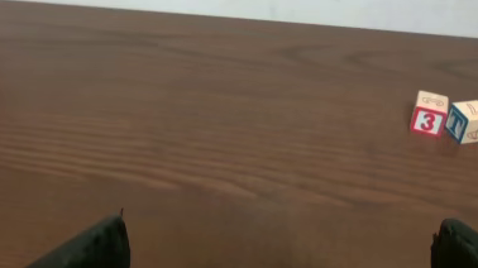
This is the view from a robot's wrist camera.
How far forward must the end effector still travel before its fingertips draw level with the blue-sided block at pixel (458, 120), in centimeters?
26 cm.
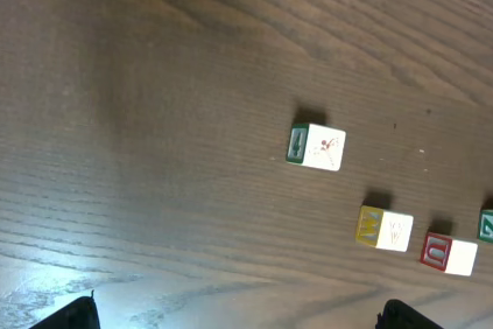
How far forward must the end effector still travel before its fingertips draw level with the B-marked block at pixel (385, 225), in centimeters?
18 cm.
